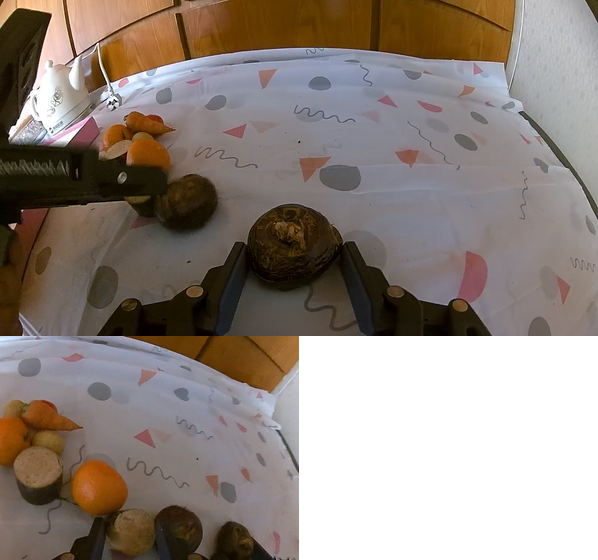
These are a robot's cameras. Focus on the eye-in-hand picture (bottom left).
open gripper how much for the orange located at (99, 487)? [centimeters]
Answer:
4.1
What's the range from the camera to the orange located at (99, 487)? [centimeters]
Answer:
11.4
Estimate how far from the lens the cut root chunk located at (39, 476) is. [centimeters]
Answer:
10.9
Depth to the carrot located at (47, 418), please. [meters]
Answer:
0.130
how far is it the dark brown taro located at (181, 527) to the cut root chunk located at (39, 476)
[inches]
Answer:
4.2
